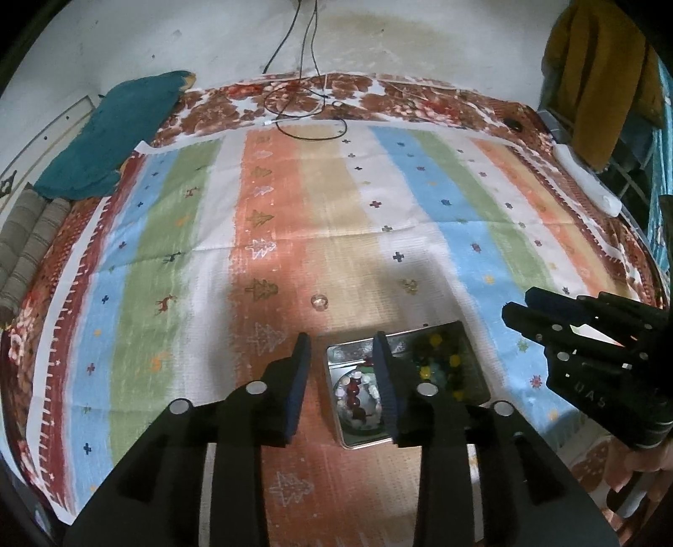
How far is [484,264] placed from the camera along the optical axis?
367mm

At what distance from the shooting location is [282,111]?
2.058 feet

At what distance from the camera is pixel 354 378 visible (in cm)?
24.7

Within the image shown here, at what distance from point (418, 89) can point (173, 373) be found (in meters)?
1.089

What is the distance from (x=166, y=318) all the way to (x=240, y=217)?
19.3 centimetres

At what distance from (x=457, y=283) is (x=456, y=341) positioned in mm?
123

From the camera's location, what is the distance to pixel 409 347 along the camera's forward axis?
26.1 cm

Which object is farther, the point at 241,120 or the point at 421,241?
the point at 241,120

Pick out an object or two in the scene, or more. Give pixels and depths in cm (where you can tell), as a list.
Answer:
- teal cloth (109, 139)
- small ring (319, 301)
- open metal tin (437, 327): 23.9 cm

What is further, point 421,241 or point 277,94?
point 277,94

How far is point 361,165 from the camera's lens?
49.0cm

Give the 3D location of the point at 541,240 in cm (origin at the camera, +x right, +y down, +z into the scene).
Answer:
(42.8, -7.8, 42.5)

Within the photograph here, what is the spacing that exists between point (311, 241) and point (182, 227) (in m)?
0.221

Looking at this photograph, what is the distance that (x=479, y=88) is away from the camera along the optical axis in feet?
2.686

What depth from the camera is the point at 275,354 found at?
262 mm

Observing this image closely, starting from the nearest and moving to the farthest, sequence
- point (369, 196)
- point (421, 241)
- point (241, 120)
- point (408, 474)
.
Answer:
point (408, 474) → point (421, 241) → point (369, 196) → point (241, 120)

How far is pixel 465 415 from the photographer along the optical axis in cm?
6.4

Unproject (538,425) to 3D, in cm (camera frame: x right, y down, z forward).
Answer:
(25.0, 18.7, 21.5)
